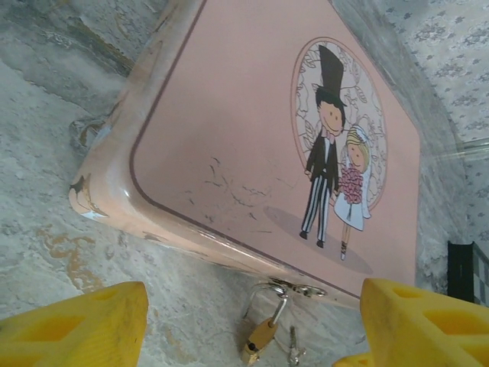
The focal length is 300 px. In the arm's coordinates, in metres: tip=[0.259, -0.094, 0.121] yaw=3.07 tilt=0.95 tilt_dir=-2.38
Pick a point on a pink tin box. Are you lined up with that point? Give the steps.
Pink tin box: at (252, 115)
Where the gripper would land if it went straight down: (121, 272)
Offset right in the picture ~ 0.022 m
Offset up in the picture ~ 0.075 m
Picture right, in the arm's axes = (cos(yaw), sin(yaw)) = (cos(3.07), sin(3.07)) = (-0.997, 0.072)
Picture up, in the arm's axes = (-sin(yaw), cos(yaw)) = (-0.072, -0.997)
Move = offset right * picture right + offset up * picture up = 0.022 * (-0.997, 0.072) + 0.075 * (-0.072, -0.997) = (-0.027, -0.073) m
Goal = tip + move = (0.259, -0.094) + (-0.027, -0.073) = (0.232, -0.167) m
Distance to move = sqrt((-0.027)**2 + (-0.073)**2) = 0.078 m
Lined up (within 0.02 m)? 0.078 >= 0.02, so no
